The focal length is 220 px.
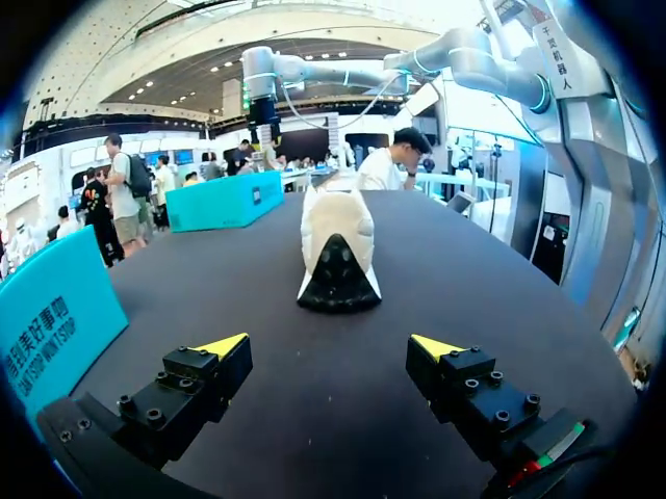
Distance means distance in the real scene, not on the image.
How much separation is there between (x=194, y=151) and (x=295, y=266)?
8730 mm

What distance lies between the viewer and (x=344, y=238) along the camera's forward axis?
20.7cm

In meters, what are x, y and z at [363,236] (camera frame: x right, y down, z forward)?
(0.032, -0.018, 0.215)

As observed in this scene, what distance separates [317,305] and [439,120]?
6.225 m

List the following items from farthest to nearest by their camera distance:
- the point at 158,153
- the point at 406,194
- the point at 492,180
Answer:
1. the point at 158,153
2. the point at 492,180
3. the point at 406,194

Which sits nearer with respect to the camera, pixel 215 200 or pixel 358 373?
pixel 358 373

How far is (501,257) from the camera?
0.326 meters

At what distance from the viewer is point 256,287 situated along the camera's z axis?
0.284m

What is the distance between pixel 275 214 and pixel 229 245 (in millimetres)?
268

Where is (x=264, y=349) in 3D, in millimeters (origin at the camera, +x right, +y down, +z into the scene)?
(-60, 87, 183)

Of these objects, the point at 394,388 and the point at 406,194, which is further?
the point at 406,194

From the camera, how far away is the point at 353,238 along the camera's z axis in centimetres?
21.0

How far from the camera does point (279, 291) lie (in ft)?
0.898

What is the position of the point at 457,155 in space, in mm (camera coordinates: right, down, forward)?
(1435, -1128, 2014)

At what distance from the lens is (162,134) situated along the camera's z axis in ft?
17.058

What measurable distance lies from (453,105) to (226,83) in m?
7.861

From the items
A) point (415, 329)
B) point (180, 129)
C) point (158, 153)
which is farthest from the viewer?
point (180, 129)

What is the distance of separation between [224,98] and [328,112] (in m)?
3.780

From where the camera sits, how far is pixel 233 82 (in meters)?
5.278

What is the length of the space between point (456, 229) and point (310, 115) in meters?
7.753

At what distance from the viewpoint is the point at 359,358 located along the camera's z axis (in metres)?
0.172

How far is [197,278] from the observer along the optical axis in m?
0.312
